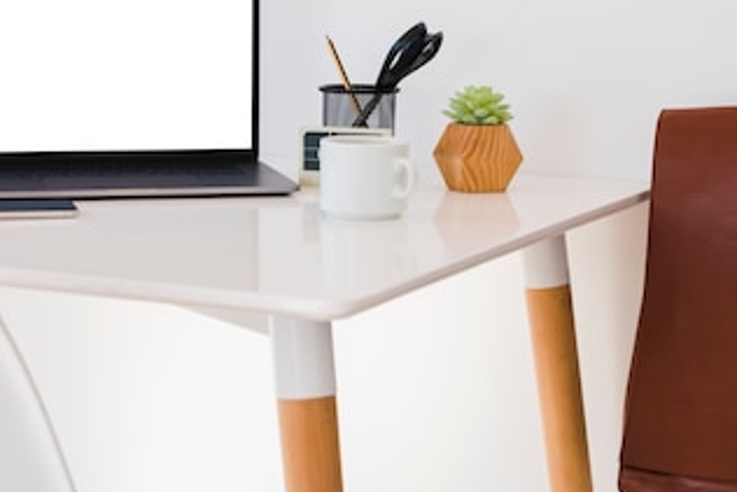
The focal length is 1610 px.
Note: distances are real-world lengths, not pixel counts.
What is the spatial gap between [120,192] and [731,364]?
59cm

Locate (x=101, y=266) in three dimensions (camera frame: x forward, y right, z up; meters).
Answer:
(1.10, -0.18, -0.01)

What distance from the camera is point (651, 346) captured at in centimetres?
155

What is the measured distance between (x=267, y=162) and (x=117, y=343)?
41cm

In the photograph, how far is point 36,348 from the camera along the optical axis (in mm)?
2139

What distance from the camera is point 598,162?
1751mm

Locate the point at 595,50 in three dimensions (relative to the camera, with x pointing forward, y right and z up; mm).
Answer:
(1732, 243, 210)

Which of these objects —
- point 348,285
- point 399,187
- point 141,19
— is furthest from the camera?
point 141,19

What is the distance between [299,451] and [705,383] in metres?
0.55

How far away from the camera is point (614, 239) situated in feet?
5.77

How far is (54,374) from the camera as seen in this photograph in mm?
2132

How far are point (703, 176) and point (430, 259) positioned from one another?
0.50 metres

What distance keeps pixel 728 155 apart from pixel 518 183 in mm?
228

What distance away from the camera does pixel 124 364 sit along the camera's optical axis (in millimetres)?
2081

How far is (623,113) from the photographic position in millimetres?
1727

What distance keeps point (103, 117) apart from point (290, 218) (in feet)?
1.25

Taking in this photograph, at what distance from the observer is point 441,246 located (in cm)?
122

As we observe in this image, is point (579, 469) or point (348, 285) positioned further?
point (579, 469)

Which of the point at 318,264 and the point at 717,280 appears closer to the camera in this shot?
the point at 318,264

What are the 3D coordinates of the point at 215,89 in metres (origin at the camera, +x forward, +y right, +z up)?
(1.68, -0.16, 0.16)

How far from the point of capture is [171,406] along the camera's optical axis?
2057mm

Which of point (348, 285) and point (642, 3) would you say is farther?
point (642, 3)

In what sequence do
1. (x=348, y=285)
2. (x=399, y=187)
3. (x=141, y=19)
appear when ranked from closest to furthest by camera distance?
(x=348, y=285), (x=399, y=187), (x=141, y=19)
